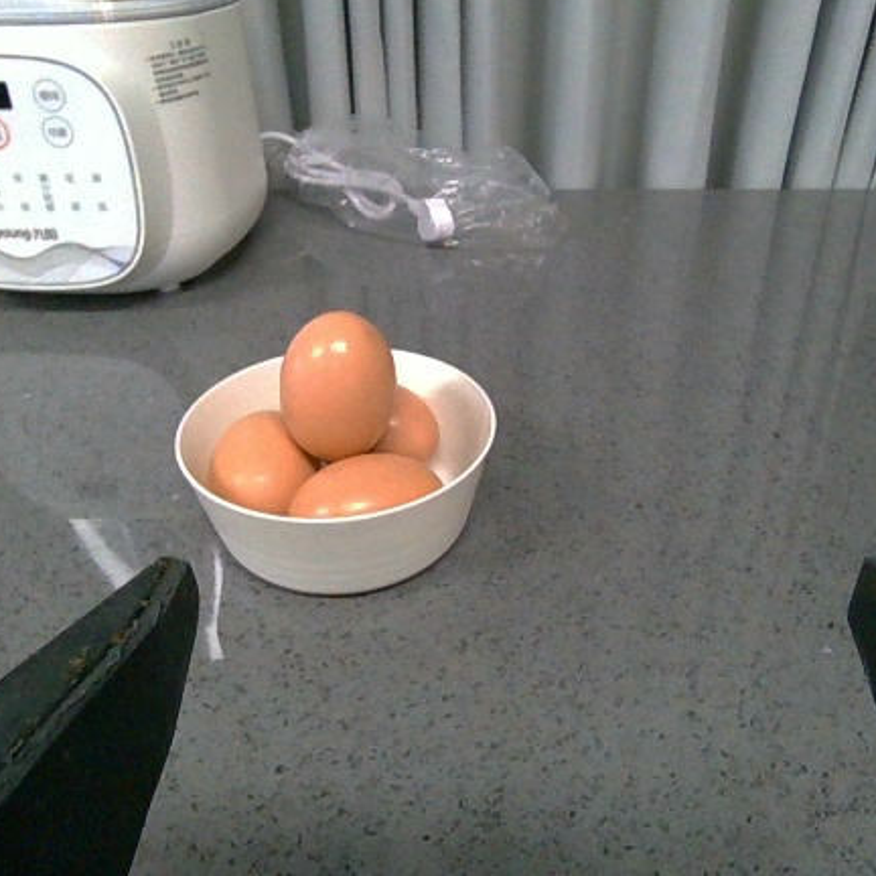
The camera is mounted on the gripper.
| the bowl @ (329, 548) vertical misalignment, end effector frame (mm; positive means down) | 104 |
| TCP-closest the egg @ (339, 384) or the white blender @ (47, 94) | egg |
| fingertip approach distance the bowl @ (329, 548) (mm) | 127 |
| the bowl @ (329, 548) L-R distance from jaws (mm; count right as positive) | -45 |
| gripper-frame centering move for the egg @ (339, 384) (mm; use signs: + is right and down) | -45, 67 |
